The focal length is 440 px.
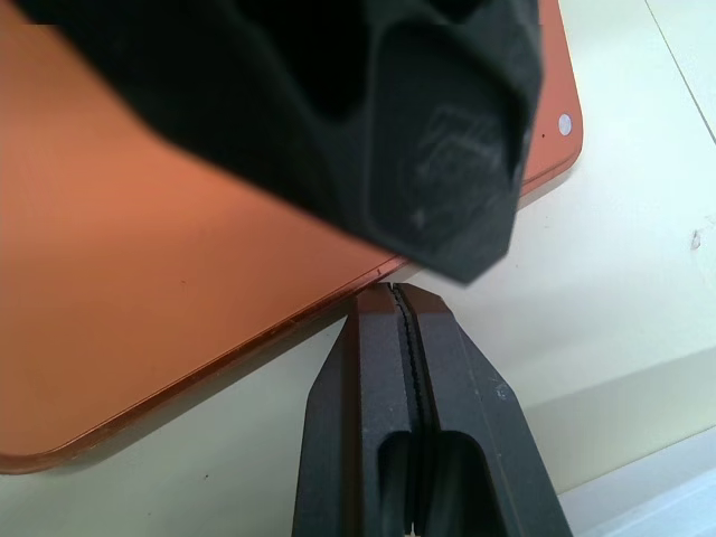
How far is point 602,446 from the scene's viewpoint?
0.336ft

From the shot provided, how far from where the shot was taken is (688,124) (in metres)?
0.140

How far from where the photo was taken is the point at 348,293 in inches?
3.57

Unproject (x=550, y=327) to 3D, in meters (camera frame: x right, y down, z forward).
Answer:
(0.050, 0.015, 0.110)

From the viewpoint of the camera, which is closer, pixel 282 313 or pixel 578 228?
pixel 282 313

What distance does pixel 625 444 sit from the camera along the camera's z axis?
0.103m

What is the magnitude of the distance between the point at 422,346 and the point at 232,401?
0.148 ft

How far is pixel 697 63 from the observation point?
0.150 m

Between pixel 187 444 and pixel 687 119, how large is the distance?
0.567ft

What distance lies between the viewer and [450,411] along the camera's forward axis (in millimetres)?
60

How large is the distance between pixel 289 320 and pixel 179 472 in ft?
0.131

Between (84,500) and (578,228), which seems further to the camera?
(578,228)

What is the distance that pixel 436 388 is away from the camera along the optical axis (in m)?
0.063

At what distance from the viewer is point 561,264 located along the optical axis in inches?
4.55

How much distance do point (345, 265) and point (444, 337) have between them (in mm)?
26

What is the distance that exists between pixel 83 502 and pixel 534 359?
10.2 centimetres

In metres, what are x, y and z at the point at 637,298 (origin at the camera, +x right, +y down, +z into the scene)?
(0.077, 0.008, 0.118)

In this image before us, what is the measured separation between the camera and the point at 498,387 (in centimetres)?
6.7

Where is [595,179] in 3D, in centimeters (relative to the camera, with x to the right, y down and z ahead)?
(6.9, -2.5, 12.4)

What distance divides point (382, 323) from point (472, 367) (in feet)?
0.053
